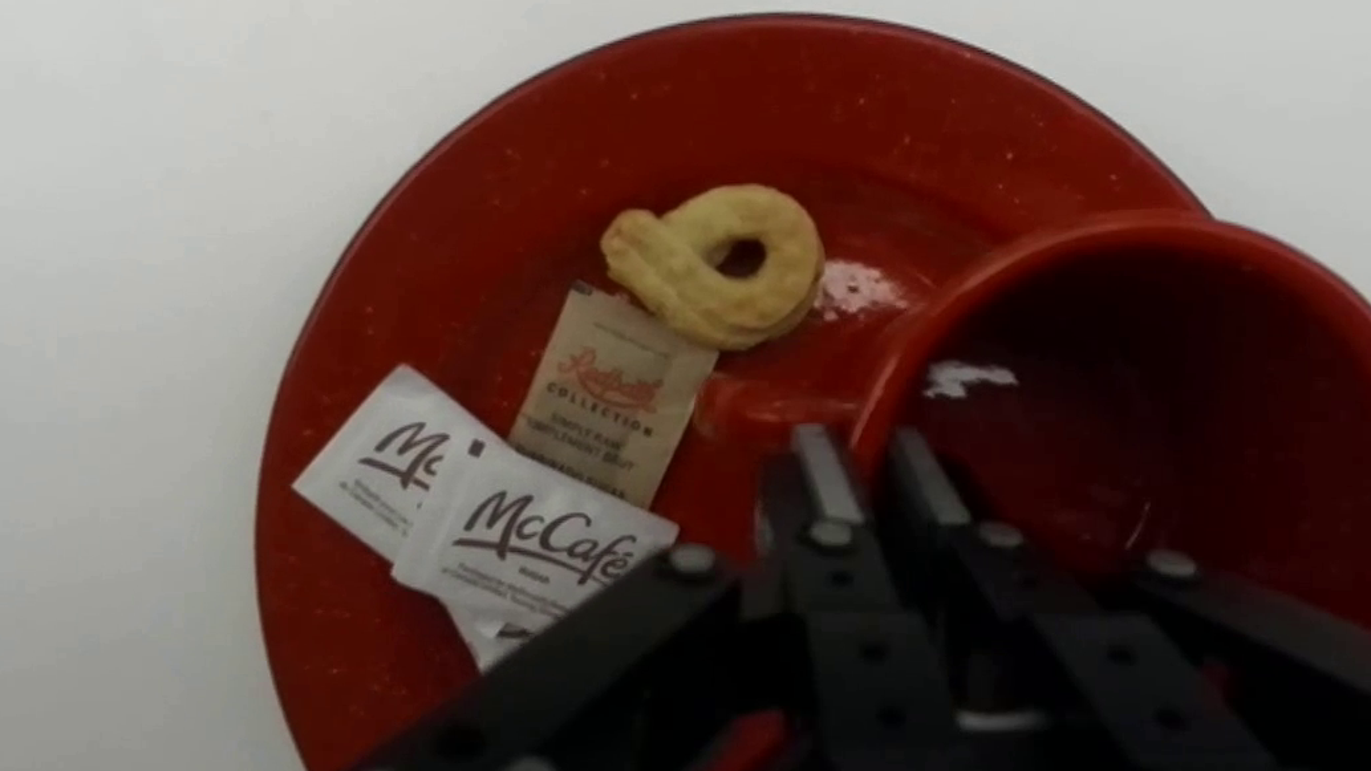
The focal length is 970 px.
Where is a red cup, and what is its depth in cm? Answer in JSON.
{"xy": [1159, 385], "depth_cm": 20.9}
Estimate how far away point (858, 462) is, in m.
0.158
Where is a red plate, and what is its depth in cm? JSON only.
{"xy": [935, 153], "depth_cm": 23.9}
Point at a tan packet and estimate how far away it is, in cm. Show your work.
Pixel: (623, 372)
Opposite edges: (574, 476), (648, 314)
Size in the image = √((648 − 574)² + (476 − 314)²) = 178 px
Physical size ≈ 4.6 cm
Distance = focal length × physical size / size in the image = 970 × 4.6 / 178 = 25.1 cm
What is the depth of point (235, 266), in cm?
26.1
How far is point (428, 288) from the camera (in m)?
0.242
